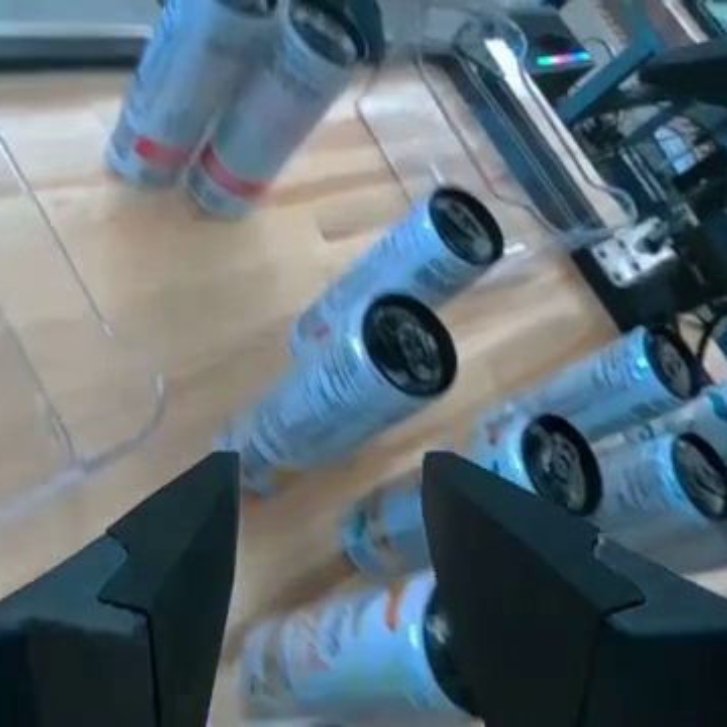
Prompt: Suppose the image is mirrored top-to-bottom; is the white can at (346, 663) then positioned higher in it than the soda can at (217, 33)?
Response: Yes.

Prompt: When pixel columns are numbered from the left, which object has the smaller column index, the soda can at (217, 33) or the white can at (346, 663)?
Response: The soda can.

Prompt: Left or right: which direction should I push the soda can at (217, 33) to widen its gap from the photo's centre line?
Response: Left.

